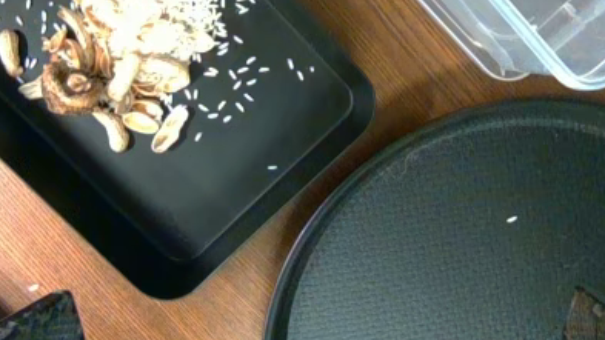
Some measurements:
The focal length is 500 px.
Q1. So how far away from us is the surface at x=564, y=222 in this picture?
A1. Estimated at 0.340 metres.

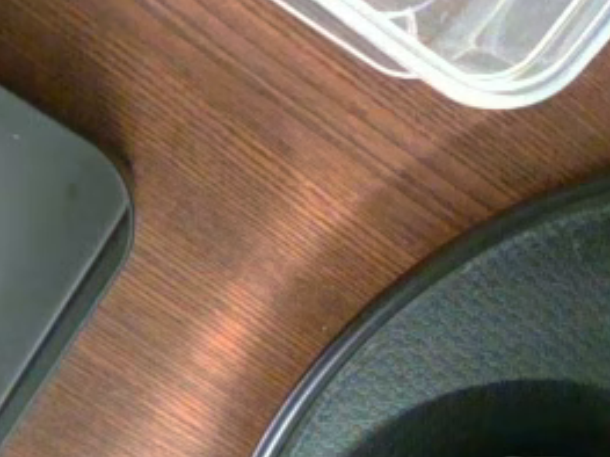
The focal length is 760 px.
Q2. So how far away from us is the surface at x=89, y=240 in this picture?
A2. Estimated at 0.254 metres.

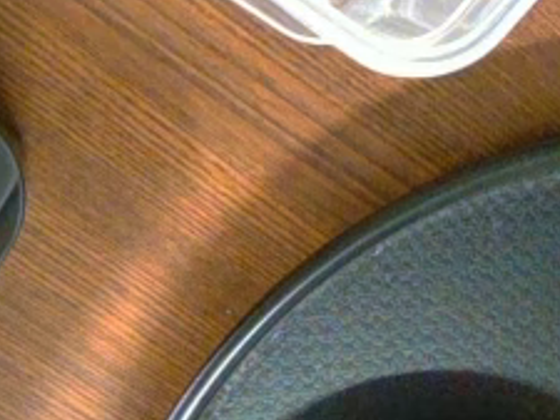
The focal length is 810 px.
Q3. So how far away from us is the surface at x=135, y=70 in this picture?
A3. Estimated at 0.244 metres.

